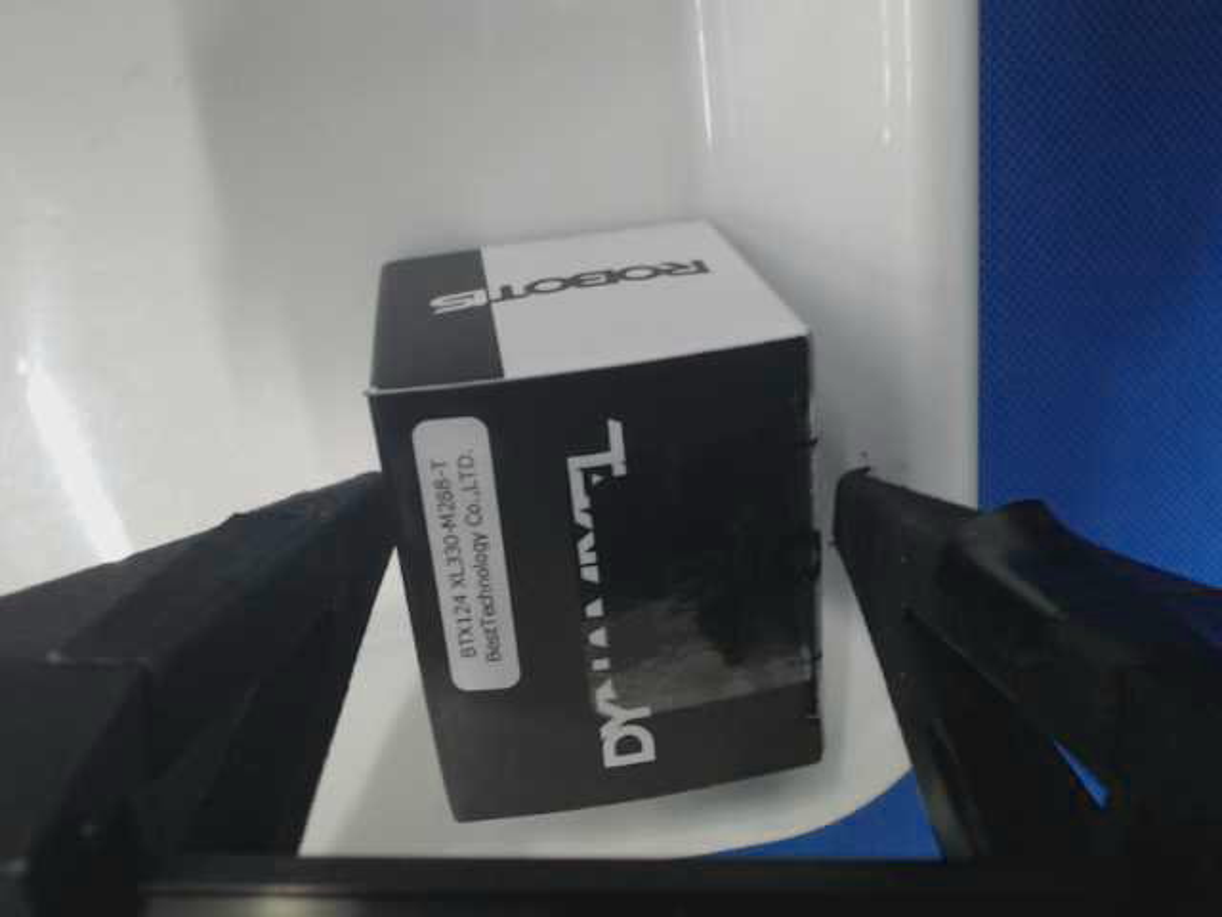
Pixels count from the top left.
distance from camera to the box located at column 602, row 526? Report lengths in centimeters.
13.5 centimeters.

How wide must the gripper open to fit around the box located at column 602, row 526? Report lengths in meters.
It's about 0.045 meters across.

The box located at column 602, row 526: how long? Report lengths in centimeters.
Somewhere around 7.6 centimeters.

